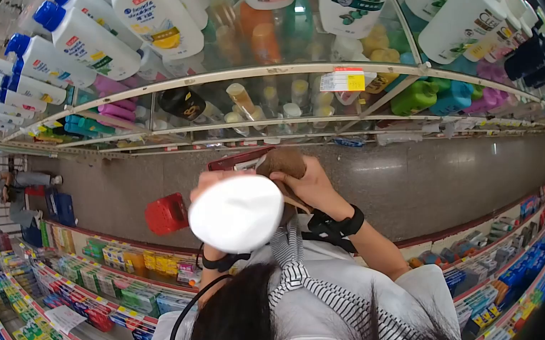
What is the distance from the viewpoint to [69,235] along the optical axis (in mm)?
1230

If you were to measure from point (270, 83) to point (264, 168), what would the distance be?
1.961 feet

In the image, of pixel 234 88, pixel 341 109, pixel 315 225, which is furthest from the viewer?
pixel 341 109

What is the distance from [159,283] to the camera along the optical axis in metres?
1.00

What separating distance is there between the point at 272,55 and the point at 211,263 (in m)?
0.48

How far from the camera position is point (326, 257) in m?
0.35

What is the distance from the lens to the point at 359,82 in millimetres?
286

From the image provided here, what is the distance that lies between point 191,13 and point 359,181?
140.9cm

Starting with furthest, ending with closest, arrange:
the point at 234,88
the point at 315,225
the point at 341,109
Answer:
the point at 341,109, the point at 234,88, the point at 315,225

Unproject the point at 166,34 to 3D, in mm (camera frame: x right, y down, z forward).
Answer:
(-137, -180, 225)

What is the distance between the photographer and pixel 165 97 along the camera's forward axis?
1.546ft

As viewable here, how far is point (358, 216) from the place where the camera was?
338 millimetres

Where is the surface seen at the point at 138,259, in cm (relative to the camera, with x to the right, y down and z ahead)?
(-88.1, 64.2, 120.1)

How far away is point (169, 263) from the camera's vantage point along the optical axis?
1.18 meters

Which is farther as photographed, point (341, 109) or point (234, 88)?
point (341, 109)

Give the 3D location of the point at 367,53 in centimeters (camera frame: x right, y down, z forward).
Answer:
(26.1, -29.7, 48.1)

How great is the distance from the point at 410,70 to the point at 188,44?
35.4cm

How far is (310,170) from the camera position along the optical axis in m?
0.34

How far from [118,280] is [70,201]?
113.7 cm

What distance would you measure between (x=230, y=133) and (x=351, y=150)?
2.565 ft

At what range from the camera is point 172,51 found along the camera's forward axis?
27.0 centimetres
